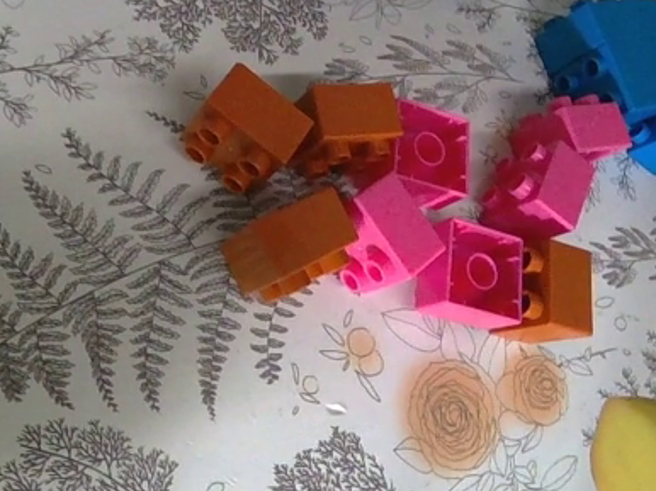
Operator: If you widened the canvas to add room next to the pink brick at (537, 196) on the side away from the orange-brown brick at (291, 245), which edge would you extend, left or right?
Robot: right
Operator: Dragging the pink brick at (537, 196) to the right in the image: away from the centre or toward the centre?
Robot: away from the centre
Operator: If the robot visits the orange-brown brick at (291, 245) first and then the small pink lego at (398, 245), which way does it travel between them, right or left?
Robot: right
